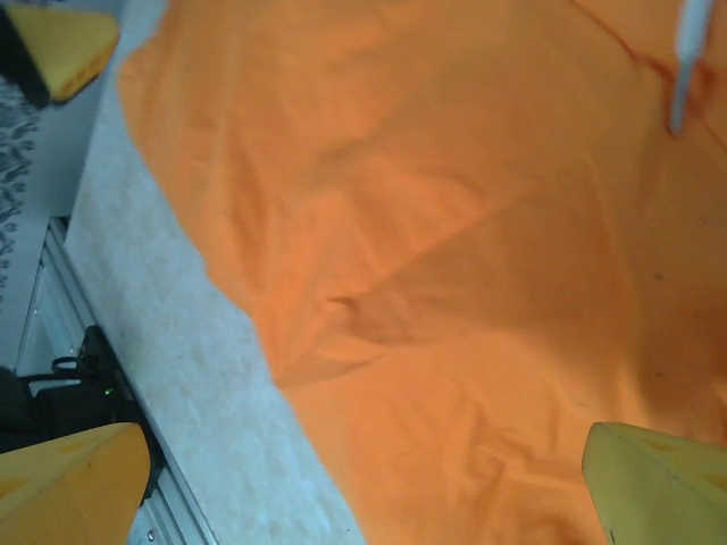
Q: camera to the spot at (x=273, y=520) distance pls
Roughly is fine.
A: 0.30 meters
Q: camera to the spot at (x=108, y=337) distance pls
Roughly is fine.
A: 0.48 meters
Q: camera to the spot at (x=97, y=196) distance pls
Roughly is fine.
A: 0.51 meters
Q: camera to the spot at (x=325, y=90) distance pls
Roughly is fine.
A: 0.23 meters
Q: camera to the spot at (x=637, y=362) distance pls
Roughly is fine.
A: 0.13 meters
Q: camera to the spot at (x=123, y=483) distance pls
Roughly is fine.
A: 0.08 meters
